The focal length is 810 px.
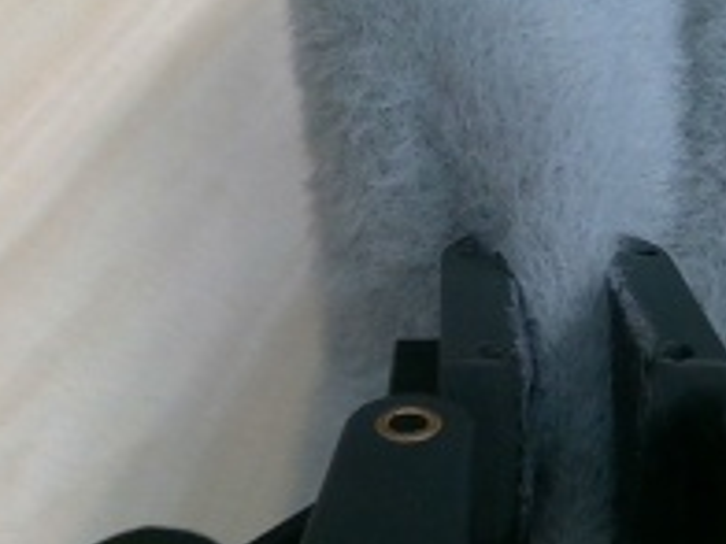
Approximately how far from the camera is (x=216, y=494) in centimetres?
18.7

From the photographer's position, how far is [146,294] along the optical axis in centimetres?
20.3

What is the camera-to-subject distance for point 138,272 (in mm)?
205

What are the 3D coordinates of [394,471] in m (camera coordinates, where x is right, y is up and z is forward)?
(0.003, -0.016, 0.065)

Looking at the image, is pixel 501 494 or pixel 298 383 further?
pixel 298 383

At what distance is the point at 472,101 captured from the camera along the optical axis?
0.092 meters

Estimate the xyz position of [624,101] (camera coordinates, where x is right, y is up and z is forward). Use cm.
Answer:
(3.1, 2.0, 9.2)

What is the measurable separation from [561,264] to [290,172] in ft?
0.443

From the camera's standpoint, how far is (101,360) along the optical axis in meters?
0.198

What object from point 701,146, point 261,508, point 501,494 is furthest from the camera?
point 261,508

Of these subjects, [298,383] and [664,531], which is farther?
[298,383]

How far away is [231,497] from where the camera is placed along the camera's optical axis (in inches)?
7.37

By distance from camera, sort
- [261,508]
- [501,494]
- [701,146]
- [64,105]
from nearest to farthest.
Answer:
[501,494]
[701,146]
[261,508]
[64,105]

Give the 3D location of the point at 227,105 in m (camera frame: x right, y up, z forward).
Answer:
(-0.035, 0.045, 0.223)

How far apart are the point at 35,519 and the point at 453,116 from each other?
0.141m

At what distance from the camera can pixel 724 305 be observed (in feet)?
0.312

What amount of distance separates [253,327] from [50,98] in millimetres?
83

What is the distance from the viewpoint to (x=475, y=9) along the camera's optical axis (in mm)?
93

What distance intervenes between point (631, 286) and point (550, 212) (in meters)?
0.012

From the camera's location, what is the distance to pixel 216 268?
0.206 m

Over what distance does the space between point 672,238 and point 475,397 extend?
3.7 cm

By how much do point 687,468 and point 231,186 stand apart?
0.520ft

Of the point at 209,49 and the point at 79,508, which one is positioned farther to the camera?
the point at 209,49
